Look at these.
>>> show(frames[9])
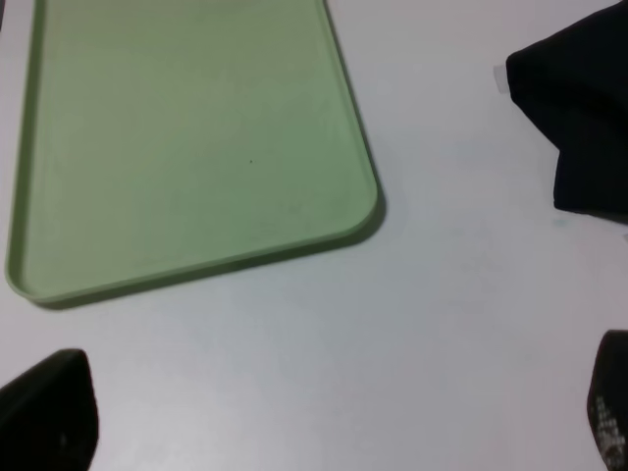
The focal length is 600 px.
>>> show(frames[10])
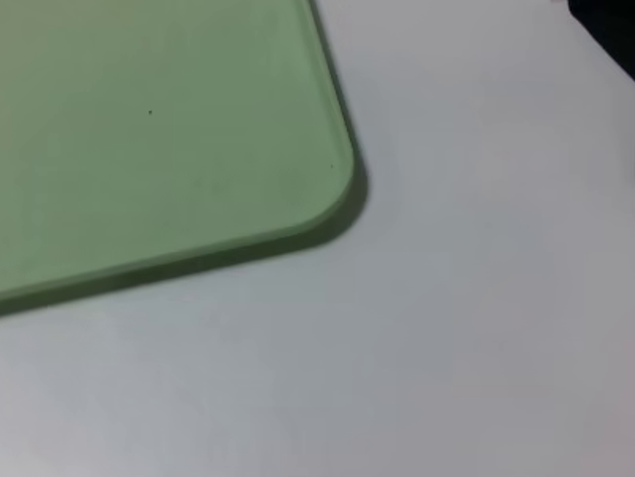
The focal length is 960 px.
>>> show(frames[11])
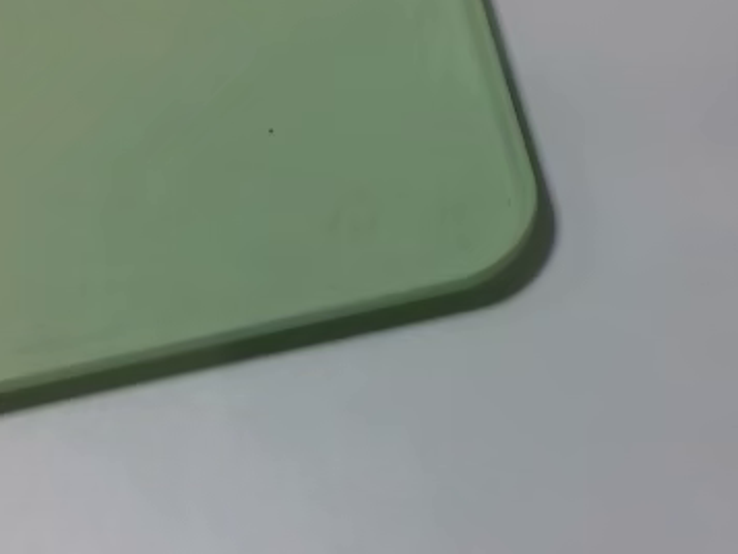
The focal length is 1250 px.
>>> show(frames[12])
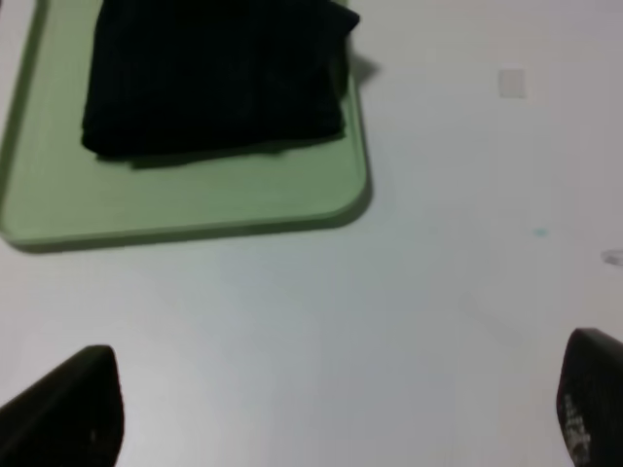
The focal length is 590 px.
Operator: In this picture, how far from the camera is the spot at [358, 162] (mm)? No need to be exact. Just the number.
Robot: 419
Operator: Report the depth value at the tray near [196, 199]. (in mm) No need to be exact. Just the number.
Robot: 412
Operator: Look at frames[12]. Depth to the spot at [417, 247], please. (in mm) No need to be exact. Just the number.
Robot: 391
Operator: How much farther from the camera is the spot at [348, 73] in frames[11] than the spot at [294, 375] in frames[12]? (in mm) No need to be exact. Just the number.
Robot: 103
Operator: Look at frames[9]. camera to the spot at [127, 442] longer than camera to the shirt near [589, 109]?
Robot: nope
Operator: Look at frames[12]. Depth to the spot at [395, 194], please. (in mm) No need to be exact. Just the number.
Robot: 413
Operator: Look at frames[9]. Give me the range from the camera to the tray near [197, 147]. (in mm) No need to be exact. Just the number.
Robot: 456
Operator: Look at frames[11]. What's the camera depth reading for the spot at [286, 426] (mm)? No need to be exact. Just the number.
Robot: 391
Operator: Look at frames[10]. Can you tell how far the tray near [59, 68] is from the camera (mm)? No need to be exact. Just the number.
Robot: 454
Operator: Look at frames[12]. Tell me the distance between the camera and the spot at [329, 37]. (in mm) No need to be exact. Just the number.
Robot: 419
